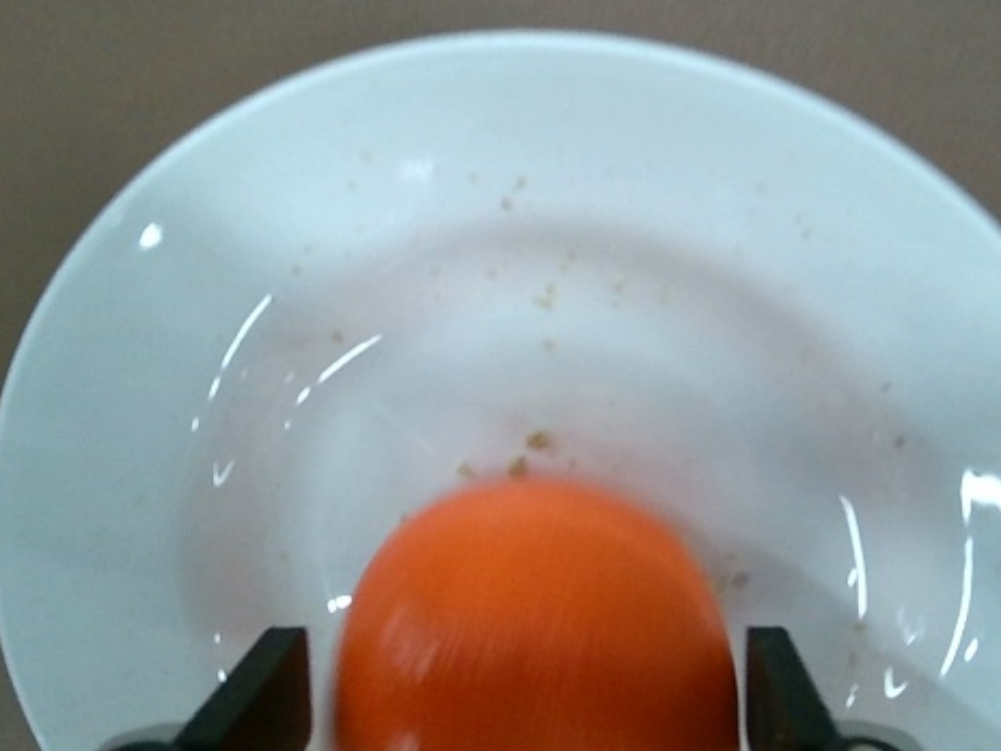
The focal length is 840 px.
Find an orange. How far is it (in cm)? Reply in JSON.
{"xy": [538, 683], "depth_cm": 12.4}
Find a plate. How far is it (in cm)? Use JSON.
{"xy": [633, 264], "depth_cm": 16.8}
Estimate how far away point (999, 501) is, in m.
0.157
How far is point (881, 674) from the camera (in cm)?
18.1
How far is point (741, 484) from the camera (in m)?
0.181
